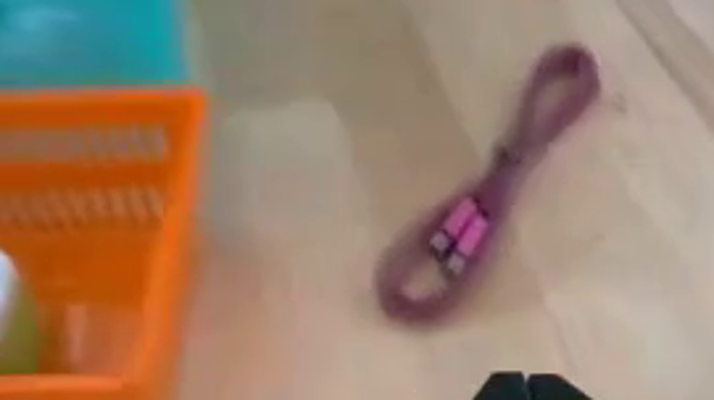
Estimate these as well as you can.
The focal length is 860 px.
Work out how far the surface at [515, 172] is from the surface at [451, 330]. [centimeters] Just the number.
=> 7.1
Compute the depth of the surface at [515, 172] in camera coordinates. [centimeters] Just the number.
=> 31.5
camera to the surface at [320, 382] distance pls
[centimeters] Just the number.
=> 26.6
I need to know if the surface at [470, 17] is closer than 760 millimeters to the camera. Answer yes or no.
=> Yes
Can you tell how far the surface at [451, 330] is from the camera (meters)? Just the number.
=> 0.276
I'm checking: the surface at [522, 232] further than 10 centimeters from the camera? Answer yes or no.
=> Yes
